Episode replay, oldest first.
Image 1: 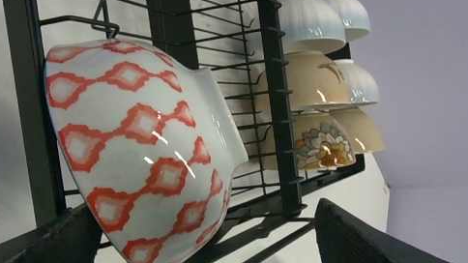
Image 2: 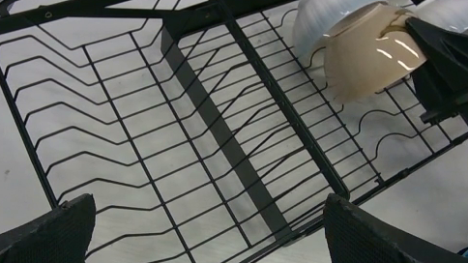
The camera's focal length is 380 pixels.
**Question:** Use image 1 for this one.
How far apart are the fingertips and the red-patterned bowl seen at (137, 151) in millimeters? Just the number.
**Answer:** 38

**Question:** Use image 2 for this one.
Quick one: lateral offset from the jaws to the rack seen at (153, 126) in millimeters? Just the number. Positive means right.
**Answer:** -73

